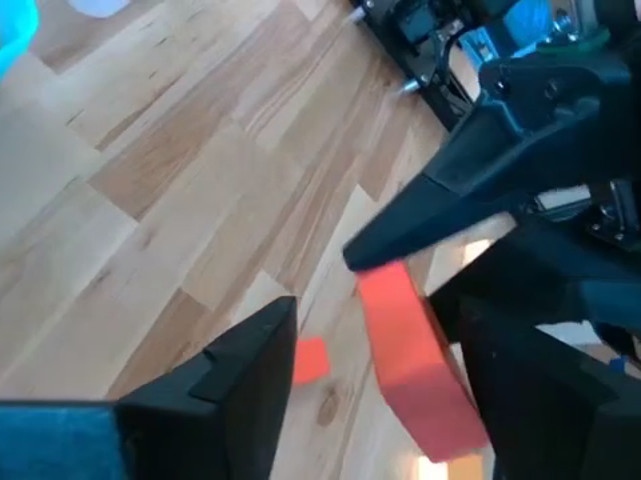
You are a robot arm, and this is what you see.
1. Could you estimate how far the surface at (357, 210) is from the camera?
about 42.5 cm
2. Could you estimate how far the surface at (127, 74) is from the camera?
about 30.5 cm
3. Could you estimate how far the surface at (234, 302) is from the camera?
about 31.4 cm
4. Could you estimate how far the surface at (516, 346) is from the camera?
about 7.7 cm
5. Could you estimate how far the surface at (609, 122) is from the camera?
about 11.2 cm
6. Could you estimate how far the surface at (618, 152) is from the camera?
about 11.6 cm
